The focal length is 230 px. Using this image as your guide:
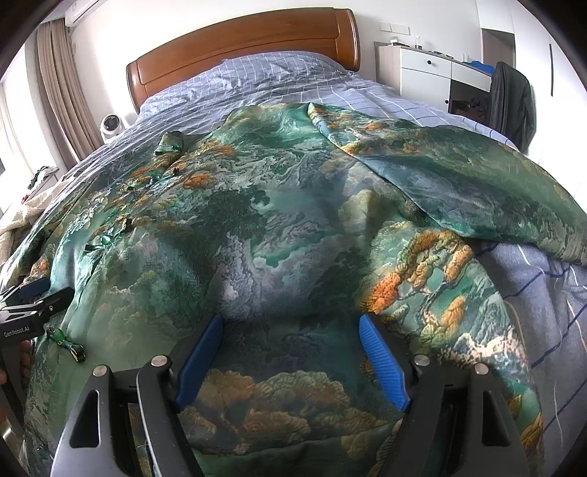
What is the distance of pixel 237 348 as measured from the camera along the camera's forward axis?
10.6 cm

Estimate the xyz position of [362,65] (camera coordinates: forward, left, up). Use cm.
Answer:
(123.5, -56.6, 144.1)

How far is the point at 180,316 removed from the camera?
108 mm

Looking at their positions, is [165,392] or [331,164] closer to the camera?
[165,392]

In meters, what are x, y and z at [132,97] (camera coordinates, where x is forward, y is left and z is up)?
(1.221, 1.305, 1.305)

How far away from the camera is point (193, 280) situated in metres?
0.121

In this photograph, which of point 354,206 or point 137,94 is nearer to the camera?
point 354,206

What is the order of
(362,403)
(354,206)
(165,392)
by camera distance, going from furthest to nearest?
1. (354,206)
2. (362,403)
3. (165,392)

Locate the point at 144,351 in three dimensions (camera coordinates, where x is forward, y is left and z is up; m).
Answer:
(0.086, 0.070, -0.048)

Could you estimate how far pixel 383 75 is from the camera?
1.203 meters

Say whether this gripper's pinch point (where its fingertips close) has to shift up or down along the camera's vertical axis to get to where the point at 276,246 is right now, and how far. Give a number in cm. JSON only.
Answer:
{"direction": "up", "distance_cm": 4.1}

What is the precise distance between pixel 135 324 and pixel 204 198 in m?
0.101

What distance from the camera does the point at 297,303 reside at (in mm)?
115

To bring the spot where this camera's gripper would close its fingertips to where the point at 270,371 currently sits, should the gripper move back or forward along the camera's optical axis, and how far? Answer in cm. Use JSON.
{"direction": "back", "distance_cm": 3.1}

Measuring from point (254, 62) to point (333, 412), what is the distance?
151.7 cm

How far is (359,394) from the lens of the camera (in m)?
0.089

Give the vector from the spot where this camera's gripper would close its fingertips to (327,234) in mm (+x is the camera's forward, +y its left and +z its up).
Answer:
(1, -22, 47)

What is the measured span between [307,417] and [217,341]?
56mm

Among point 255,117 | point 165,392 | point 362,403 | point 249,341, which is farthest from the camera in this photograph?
point 255,117

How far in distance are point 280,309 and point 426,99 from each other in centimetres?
170.5

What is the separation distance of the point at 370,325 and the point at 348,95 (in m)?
0.598

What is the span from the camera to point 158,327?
0.325 ft

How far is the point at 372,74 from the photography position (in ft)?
4.230

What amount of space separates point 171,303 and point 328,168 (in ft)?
0.462

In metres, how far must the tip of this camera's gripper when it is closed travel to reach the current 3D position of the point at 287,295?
0.020

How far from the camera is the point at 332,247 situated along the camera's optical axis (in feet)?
0.415

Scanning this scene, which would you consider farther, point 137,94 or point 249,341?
point 137,94
